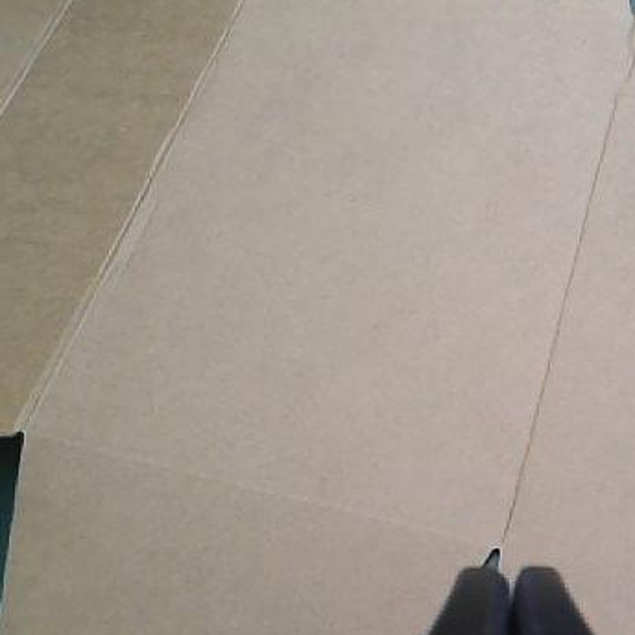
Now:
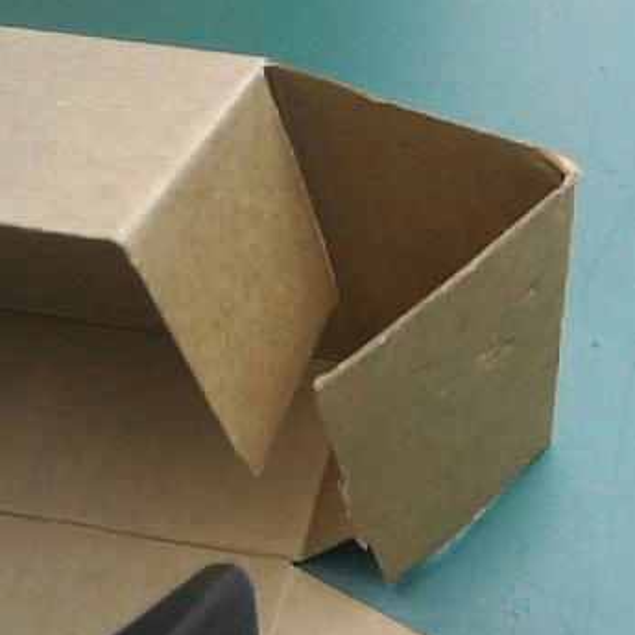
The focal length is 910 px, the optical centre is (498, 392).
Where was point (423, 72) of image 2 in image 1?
out of view
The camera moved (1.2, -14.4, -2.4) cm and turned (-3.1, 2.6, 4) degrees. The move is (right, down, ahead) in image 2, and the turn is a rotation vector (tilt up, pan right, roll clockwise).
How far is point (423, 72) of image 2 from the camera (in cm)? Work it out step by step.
Same point in image 1: out of view, so can't triangulate
Depth ≈ 50.3 cm
